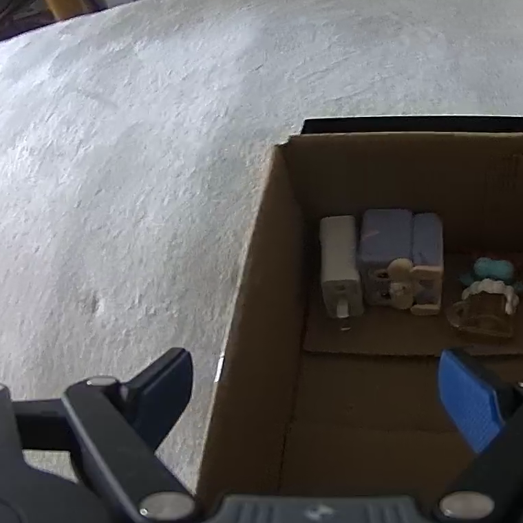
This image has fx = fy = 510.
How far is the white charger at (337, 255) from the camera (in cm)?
29.7
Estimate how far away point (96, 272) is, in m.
0.377
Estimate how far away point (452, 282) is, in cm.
29.8
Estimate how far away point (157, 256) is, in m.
0.371
